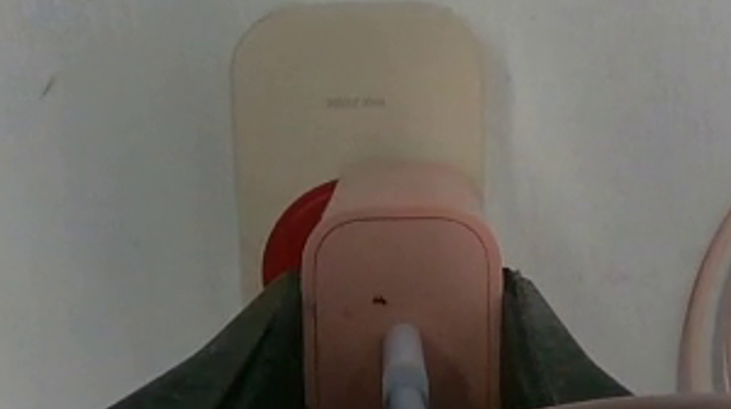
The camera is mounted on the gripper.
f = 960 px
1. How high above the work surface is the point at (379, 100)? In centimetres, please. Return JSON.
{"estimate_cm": 2.6}
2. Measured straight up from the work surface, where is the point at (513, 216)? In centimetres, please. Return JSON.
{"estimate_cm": 0.0}
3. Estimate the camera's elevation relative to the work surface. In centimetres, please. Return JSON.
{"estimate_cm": 19.4}
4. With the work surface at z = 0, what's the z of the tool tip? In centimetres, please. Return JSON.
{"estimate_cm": 5.3}
